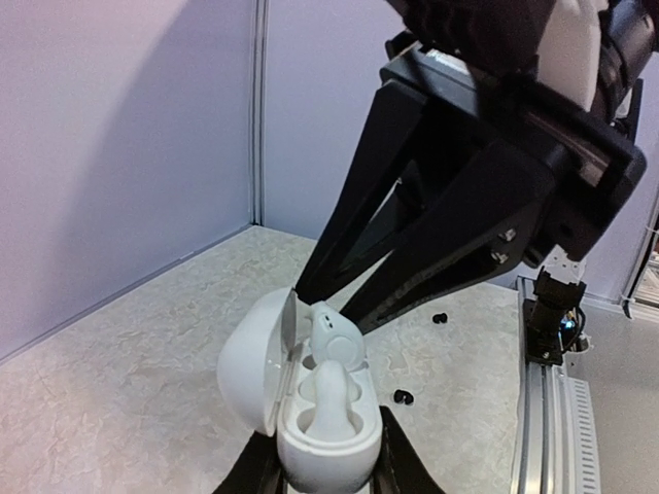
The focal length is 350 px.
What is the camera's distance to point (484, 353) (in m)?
0.512

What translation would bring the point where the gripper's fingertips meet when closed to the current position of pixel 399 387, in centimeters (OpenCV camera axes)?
(9.9, 14.8, 35.6)

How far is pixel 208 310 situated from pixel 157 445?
28.5 cm

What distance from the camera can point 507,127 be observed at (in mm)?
83

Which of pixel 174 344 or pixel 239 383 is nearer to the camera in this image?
pixel 239 383

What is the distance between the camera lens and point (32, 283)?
1.481 feet

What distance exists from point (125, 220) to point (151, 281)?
0.137m

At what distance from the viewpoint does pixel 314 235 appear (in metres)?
0.977

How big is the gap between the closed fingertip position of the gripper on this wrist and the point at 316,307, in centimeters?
3.5

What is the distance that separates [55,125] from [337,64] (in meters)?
0.630

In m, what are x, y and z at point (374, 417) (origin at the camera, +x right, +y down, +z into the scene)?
(0.011, 0.040, 0.073)

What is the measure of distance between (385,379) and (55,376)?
494 mm

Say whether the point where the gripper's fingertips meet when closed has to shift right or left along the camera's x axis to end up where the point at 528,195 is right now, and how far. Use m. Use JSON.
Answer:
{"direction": "right", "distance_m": 0.052}

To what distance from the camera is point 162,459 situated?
0.314 metres

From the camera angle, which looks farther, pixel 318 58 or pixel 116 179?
pixel 318 58

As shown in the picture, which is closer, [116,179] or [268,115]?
[116,179]

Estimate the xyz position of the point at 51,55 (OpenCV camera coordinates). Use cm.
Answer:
(-44.3, -30.2, 38.8)

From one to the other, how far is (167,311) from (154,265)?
0.613 ft

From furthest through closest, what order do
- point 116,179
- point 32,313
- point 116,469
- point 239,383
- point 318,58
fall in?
1. point 318,58
2. point 116,179
3. point 32,313
4. point 116,469
5. point 239,383

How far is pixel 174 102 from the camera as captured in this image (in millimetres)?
661

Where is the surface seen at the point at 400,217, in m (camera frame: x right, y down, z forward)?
(0.030, -0.010, 0.139)

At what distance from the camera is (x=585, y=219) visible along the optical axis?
0.280 ft

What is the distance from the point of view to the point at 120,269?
0.632 m

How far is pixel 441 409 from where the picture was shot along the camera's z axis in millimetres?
410

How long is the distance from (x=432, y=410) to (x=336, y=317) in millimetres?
391

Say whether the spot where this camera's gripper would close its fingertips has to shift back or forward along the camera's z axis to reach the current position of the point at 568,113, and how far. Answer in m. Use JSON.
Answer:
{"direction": "back", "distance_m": 0.017}

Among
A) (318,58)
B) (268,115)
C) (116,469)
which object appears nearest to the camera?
(116,469)
